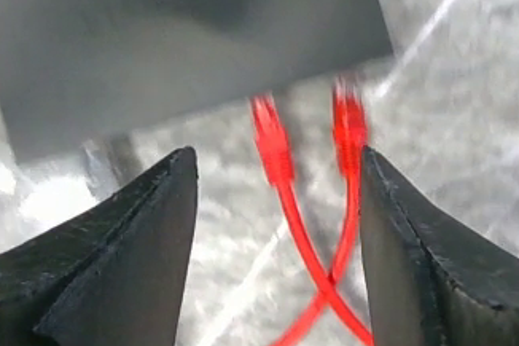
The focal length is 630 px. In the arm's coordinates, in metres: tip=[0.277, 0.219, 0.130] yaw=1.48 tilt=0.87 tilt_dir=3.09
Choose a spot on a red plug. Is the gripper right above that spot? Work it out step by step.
Red plug: at (351, 133)
Where the gripper would land: (300, 130)
Error right in the picture: about 0.022 m
Error up in the picture: about 0.000 m
Picture right, in the arm's axes = (cos(yaw), sin(yaw)) = (cos(1.48), sin(1.48)) = (0.091, 0.996)
Picture up, in the arm's axes = (-sin(yaw), cos(yaw)) = (-0.996, 0.091)
Move = error right * picture right + error up * picture up = 0.022 * (0.091, 0.996) + 0.000 * (-0.996, 0.091) = (0.002, 0.022) m
Target = tip + move = (0.277, 0.219) + (0.002, 0.022) = (0.279, 0.241) m
Distance to move = sqrt(0.002^2 + 0.022^2) = 0.022 m
Lined up (within 0.02 m)? 0.022 >= 0.02, so no
